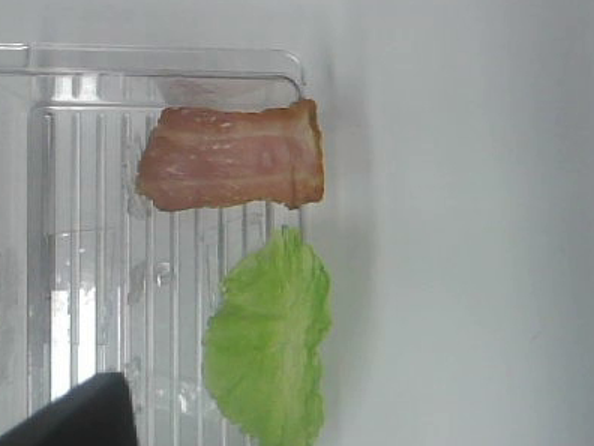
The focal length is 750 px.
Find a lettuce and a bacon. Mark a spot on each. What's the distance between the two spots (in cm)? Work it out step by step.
Lettuce: pixel (267, 328), depth ≈ 33.9 cm
Bacon: pixel (207, 158), depth ≈ 35.1 cm
Gap across the image ≈ 8.3 cm
Depth gap = 35.1 − 33.9 = 1.2 cm
Distance = √(gap across the image² + depth gap²) = √(8.3² + 1.2²) = 8.4 cm
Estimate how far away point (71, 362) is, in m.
0.347
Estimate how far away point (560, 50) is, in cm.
38.8
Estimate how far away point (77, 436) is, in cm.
10.0
